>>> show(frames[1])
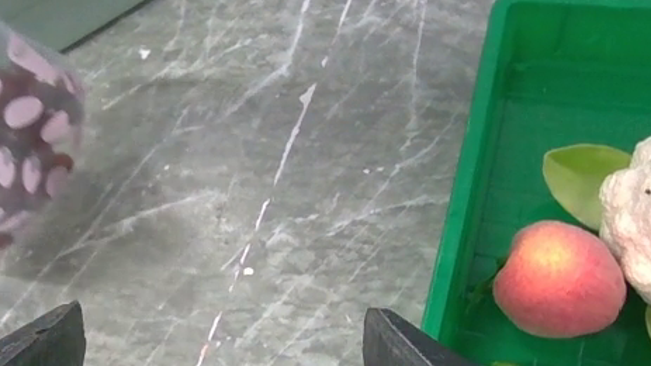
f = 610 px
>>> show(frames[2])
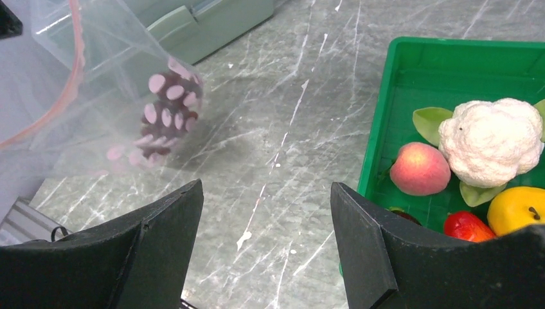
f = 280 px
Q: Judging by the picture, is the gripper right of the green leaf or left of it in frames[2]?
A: Left
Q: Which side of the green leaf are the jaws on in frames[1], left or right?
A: Left
